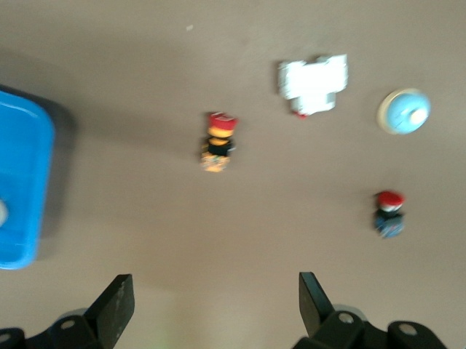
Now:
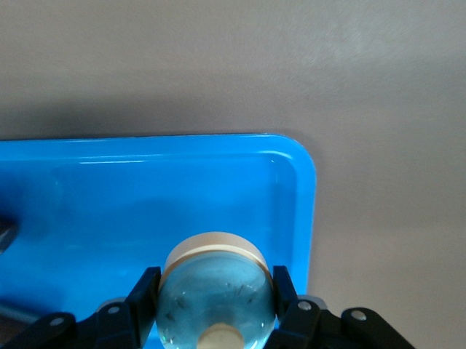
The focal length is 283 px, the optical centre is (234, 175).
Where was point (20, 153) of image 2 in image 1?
out of view
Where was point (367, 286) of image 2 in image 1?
[100, 220]
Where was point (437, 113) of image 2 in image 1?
[151, 125]
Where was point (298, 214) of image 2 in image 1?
[39, 153]
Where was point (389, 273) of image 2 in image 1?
[116, 215]
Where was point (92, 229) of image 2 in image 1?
out of view
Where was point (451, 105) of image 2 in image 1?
[161, 123]
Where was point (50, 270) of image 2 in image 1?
out of view
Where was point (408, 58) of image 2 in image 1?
[136, 87]
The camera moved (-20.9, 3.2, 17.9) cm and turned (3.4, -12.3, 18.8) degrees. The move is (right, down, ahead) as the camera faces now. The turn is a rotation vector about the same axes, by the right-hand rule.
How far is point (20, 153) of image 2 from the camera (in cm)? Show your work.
Same point in image 1: out of view, so can't triangulate
Depth by eye: about 19.1 cm
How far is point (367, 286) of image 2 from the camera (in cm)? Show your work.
Same point in image 1: (100, 220)
Lens distortion: small
Corrected for the turn = (100, 220) rotated by (-3.4, 12.3, -18.8) degrees = (189, 263)
Parallax in x = 189 - 367 = -178 px
Pixels from centre = 189 - 234 = -45 px
Depth = (focal length * move right - pixels from centre * move ahead) / parallax = (283 * (-20.9) - (-45) * 17.9) / (-178) = (-5914.7 - (-805.5)) / (-178) = -5109.2 / (-178) = 28.7 cm
